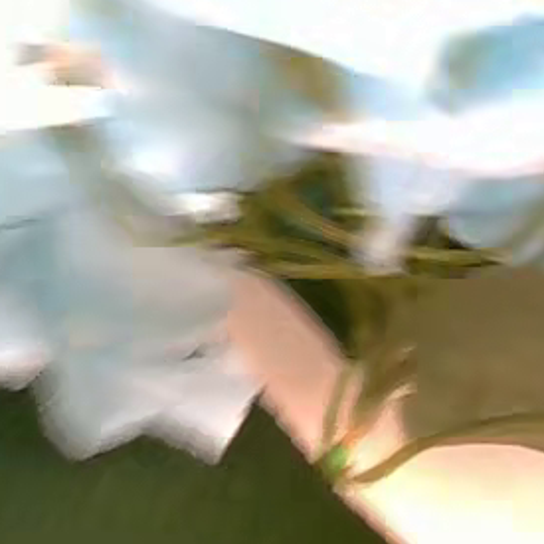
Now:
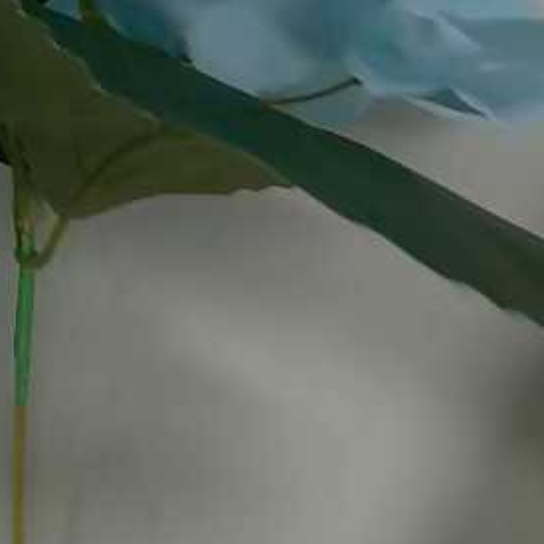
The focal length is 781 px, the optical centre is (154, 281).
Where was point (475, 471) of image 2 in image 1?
out of view
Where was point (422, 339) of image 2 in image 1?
out of view
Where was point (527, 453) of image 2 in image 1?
out of view
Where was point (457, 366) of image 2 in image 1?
out of view
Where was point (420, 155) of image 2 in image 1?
out of view
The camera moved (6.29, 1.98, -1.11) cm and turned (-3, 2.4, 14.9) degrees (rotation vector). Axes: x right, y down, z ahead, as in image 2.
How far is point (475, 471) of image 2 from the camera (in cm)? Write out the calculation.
Match in image 1: out of view, so can't triangulate
Depth by eye: about 17.3 cm
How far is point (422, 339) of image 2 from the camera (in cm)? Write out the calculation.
Match in image 1: out of view, so can't triangulate
Depth by eye: about 17.1 cm
